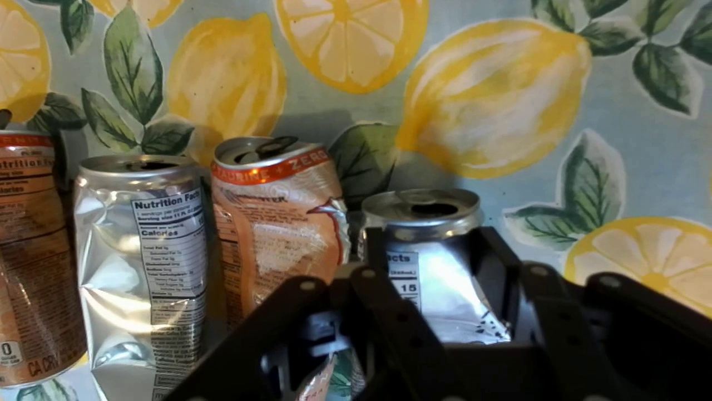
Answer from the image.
Question: What's farther from the viewpoint: the spot at 321,346 or the spot at 294,54?
Answer: The spot at 294,54

Question: Is the spot at 498,288 nearer to the camera than the spot at 644,176, or the other way round?
Answer: The spot at 498,288

Question: What depth does the camera see the spot at 609,106 at (cm)?
Answer: About 18.5 cm

Question: Answer this for the image: the spot at 679,206 closer to the camera than the spot at 26,148?
Answer: Yes

Question: From the spot at 644,176, how far is the spot at 321,346 (cm)?
Answer: About 16.9 cm

